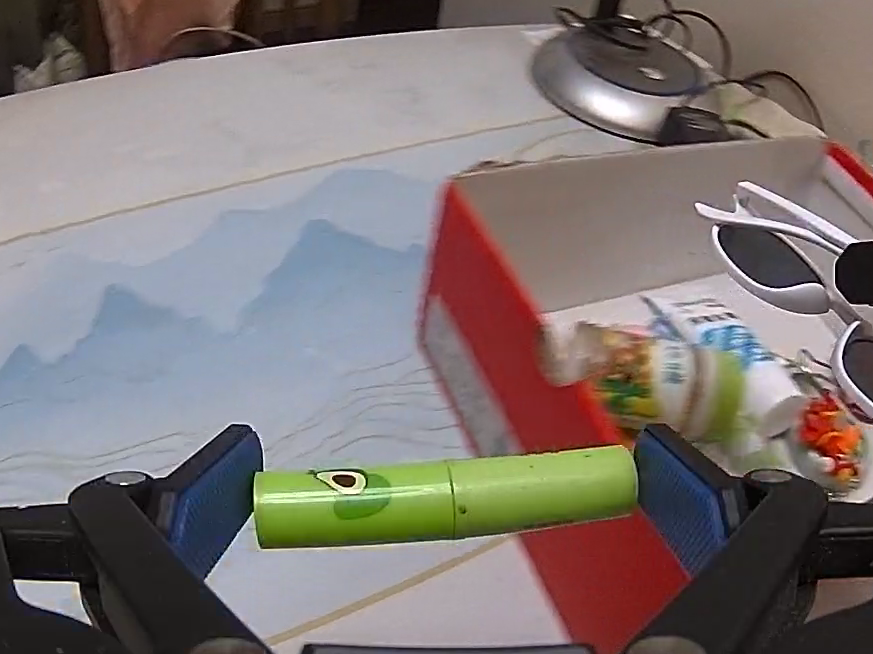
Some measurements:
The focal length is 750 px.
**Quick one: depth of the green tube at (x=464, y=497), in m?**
0.138

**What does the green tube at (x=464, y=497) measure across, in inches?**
0.6

